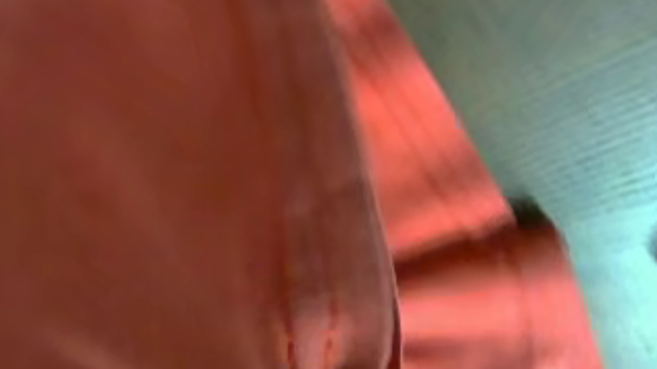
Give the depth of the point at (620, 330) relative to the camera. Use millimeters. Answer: roughly 219 mm
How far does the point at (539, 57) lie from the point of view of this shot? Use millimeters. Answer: roughly 185 mm
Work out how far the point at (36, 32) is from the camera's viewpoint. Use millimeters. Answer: roughly 169 mm
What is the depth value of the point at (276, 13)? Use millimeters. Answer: roughly 170 mm
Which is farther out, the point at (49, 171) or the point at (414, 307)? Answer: the point at (414, 307)
